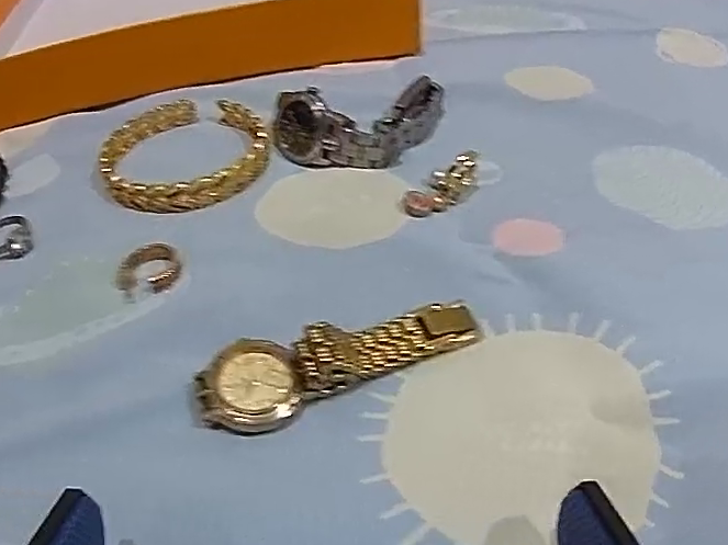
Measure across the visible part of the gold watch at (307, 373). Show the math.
Physical size: about 6.9 cm
Edges: (195, 399), (481, 334)
Apparent size = sqrt((481 - 195)^2 + (399 - 334)^2) = 293 px
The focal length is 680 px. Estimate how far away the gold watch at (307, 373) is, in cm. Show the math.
Depth = focal length * physical size / apparent size = 680 * 6.9 / 293 = 16.0 cm
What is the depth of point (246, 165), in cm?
21.1
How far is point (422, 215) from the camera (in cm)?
19.4
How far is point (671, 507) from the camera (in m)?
0.126
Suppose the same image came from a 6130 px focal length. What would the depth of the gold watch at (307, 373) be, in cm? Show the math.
Depth = focal length * physical size / apparent size = 6130 * 6.9 / 293 = 144.4 cm
